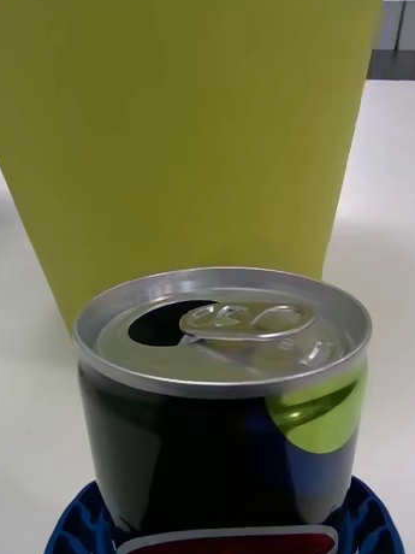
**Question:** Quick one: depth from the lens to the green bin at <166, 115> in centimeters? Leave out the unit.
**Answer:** 16.2

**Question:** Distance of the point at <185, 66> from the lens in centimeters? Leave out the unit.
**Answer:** 15.3

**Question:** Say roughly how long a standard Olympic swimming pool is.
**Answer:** An Olympic swimming pool is 50 metres long.

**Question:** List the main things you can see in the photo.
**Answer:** There is an opened drink can, a tall yellow-green object behind it, blue gripper parts at the bottom edge and a white surface.

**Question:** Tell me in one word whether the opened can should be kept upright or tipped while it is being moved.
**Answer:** Upright

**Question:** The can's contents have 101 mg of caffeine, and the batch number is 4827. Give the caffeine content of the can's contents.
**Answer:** 101 mg

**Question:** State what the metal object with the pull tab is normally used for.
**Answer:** It is normally used to hold a drink.

